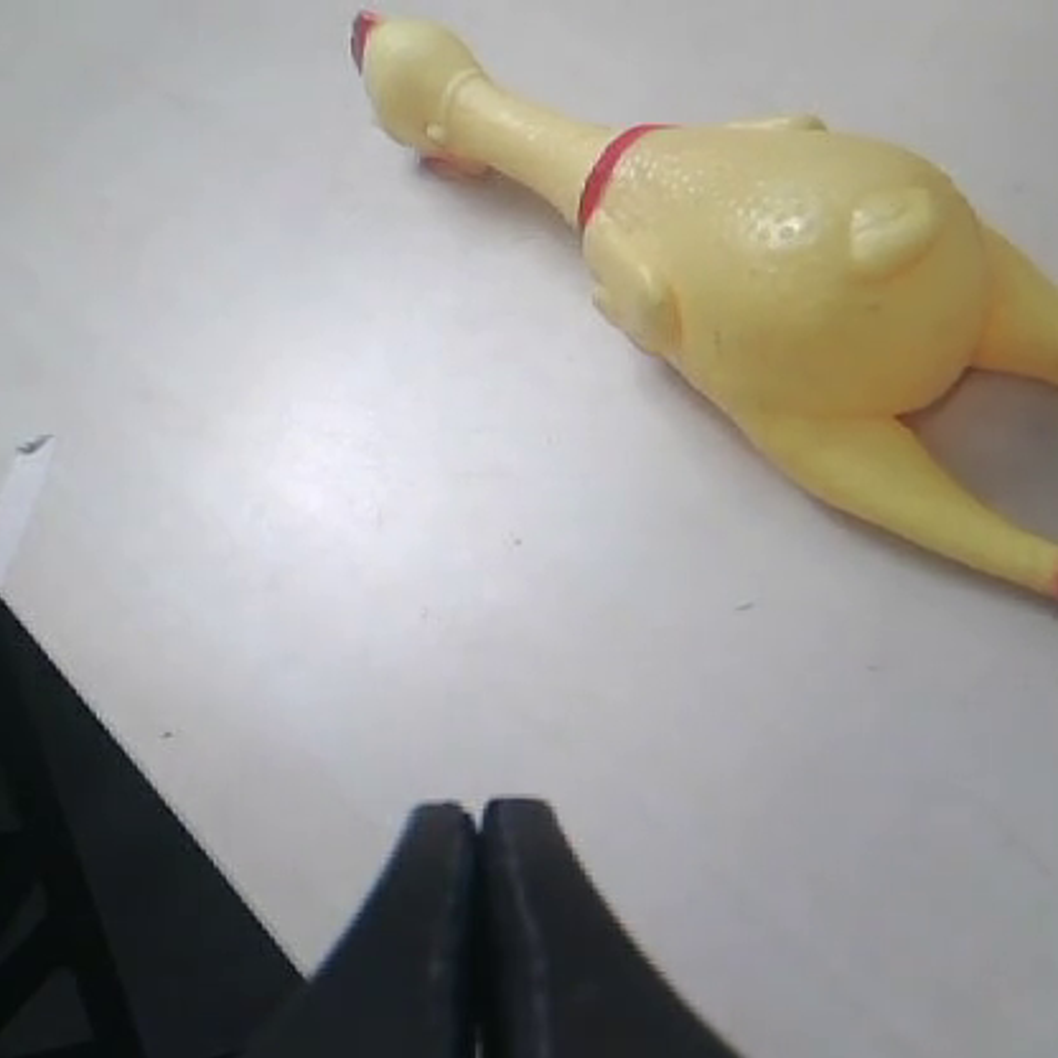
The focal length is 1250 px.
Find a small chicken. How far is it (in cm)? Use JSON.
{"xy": [802, 265], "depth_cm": 33.2}
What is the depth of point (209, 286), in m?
0.53
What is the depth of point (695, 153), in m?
0.37
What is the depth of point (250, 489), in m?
0.47
